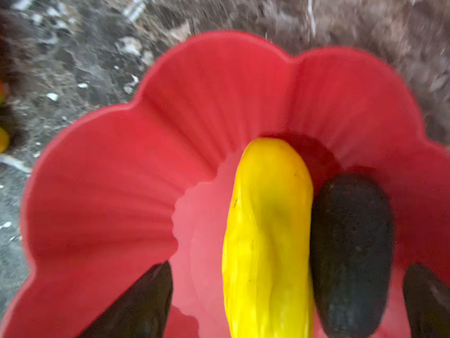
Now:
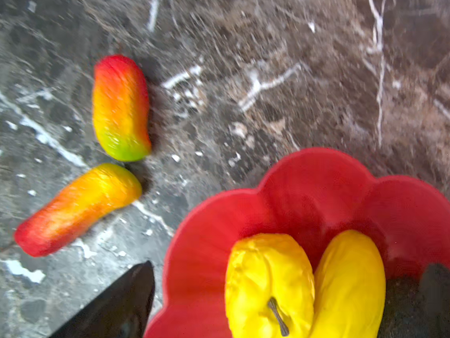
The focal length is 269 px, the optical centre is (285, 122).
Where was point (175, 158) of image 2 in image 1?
[52, 96]
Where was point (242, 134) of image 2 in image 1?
[136, 51]
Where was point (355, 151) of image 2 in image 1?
[284, 46]
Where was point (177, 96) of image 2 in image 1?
[37, 17]
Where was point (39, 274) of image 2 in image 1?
out of view
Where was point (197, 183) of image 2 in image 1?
hidden
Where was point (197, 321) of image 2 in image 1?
[100, 278]
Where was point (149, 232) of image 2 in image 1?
hidden
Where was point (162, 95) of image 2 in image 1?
[17, 20]
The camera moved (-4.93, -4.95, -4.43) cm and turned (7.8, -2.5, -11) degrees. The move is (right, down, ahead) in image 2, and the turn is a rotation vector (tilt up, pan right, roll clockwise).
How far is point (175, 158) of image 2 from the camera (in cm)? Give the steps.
Same point in image 1: (52, 96)
Lens distortion: small
With the camera's turn undone = (52, 96) rotated by (-7.8, 2.5, 11) degrees = (80, 92)
Disparity in x = 80 - 175 = -95 px
Pixels from centre = 80 - 285 = -205 px
Depth = (focal length * move right - pixels from centre * move ahead) / disparity = (269 * (-4.93) - (-205) * (-4.43)) / (-95) = (-1326.17 - 908.15) / (-95) = -2234.32 / (-95) = 23.5 cm
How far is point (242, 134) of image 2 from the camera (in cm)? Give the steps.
Same point in image 1: (136, 51)
Lens distortion: small
With the camera's turn undone = (136, 51) rotated by (-7.8, 2.5, 11) degrees = (167, 66)
Disparity in x = 167 - 242 = -75 px
Pixels from centre = 167 - 285 = -118 px
Depth = (focal length * move right - pixels from centre * move ahead) / disparity = (269 * (-4.93) - (-118) * (-4.43)) / (-75) = (-1326.17 - 522.74) / (-75) = -1848.91 / (-75) = 24.7 cm
